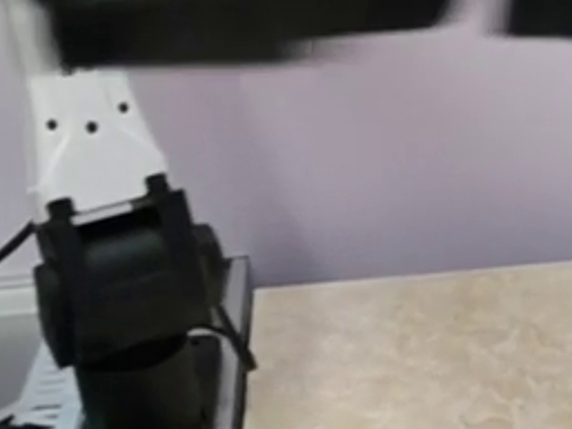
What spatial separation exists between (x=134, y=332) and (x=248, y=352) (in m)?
0.158

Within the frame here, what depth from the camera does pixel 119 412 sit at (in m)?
0.565

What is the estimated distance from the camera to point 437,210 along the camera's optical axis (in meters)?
0.796

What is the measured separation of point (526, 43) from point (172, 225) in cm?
33.0

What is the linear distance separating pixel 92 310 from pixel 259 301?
24.8cm

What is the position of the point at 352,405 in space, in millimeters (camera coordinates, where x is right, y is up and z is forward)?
(37, -107, 626)

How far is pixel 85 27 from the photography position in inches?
6.06

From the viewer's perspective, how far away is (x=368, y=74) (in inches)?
29.63

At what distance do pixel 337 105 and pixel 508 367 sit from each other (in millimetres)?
223

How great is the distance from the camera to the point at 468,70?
0.752 m

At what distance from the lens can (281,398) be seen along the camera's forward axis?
641 millimetres

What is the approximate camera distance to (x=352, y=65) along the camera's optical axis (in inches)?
29.54

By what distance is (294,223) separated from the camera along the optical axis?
0.801 metres

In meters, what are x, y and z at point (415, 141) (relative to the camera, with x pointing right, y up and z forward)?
(0.088, 0.050, 0.773)

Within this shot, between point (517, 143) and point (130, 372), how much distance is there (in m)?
0.347

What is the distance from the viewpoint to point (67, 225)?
1.663 feet

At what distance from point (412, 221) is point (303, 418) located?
0.735 feet

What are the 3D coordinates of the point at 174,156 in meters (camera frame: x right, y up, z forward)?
(-0.076, 0.040, 0.776)
